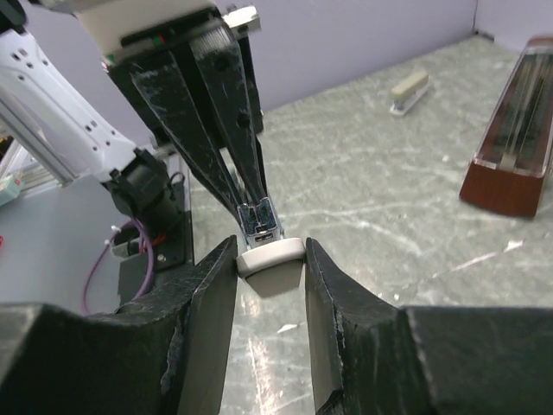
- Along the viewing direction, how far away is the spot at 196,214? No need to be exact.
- I'd estimate 0.61 metres.
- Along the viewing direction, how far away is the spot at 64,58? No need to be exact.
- I'd estimate 0.65 metres.
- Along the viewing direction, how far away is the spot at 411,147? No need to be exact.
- I'd estimate 0.58 metres.
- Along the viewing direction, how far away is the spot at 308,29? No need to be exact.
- I'd estimate 0.72 metres.
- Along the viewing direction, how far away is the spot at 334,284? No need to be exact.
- I'd estimate 0.09 metres.
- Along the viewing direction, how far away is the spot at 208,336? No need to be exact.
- I'd estimate 0.09 metres.
